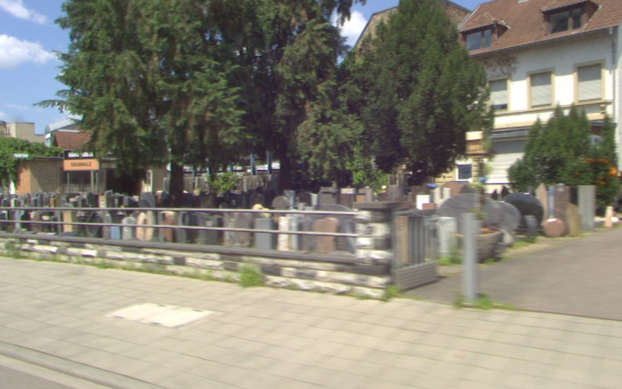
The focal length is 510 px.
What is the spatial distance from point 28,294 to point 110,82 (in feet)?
24.2

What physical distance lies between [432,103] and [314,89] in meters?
4.11

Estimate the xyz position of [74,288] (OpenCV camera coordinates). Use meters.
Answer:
(-3.46, 1.32, 7.72)

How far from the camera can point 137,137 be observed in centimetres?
1280

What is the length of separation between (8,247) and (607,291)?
36.6 feet

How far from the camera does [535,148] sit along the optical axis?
15.9m

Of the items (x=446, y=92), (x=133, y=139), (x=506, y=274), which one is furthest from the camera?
(x=446, y=92)

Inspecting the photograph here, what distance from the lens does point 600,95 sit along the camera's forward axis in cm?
2321

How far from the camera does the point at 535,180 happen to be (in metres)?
15.9

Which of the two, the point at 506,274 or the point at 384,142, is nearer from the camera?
the point at 506,274

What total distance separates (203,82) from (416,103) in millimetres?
7203

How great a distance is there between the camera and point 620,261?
835 centimetres

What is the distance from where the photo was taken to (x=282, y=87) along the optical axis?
17332 mm

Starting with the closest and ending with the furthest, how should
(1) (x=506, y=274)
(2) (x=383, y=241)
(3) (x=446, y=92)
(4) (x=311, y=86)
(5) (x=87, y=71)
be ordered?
1. (2) (x=383, y=241)
2. (1) (x=506, y=274)
3. (5) (x=87, y=71)
4. (3) (x=446, y=92)
5. (4) (x=311, y=86)

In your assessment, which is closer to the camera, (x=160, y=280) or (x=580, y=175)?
(x=160, y=280)

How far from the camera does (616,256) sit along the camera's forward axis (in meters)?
8.92

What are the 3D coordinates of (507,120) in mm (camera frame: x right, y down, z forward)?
(10250, -3699, 26326)

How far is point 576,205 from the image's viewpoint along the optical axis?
13.5 meters

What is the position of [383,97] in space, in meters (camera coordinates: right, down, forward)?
(2.49, -3.15, 17.35)

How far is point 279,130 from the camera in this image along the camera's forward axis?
57.5 ft

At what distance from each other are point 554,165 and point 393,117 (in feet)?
17.7

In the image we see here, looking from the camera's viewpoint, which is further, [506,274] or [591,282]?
[506,274]

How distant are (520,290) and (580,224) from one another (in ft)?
22.1
